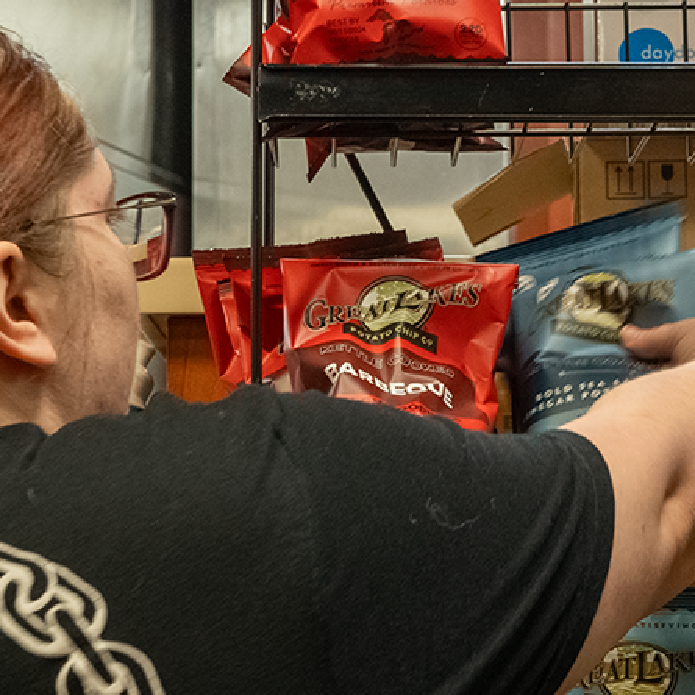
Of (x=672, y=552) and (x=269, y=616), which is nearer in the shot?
(x=269, y=616)

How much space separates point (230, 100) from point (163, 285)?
2.04m

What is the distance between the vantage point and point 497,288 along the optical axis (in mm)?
1195

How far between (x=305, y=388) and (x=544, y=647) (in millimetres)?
431

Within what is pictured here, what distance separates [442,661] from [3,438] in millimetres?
237

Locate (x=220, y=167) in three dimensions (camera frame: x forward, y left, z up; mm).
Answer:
(3437, 264, 375)

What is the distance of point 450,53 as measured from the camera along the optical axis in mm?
1154

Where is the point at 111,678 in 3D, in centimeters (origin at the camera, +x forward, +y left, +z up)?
(72, 10, -15)

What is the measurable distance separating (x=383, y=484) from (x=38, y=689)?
0.18 metres

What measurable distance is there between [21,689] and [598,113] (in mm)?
618

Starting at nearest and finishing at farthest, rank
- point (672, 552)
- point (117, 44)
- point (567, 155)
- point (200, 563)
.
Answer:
point (200, 563)
point (672, 552)
point (567, 155)
point (117, 44)

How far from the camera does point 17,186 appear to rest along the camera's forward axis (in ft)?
2.88

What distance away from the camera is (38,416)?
3.01ft

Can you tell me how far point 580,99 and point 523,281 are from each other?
14 cm

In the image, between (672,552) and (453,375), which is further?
(453,375)

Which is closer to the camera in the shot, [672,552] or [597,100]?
[672,552]

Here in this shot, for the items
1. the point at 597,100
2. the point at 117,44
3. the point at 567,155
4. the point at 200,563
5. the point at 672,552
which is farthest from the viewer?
the point at 117,44

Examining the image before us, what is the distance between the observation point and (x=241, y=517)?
73 centimetres

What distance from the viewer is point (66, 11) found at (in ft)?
11.1

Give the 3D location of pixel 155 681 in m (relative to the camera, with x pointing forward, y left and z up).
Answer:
(0.72, 0.08, -0.15)

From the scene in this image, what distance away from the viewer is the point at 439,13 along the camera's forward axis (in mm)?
1151

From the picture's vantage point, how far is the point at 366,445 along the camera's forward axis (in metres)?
0.77

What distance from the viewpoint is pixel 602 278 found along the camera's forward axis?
46.7 inches
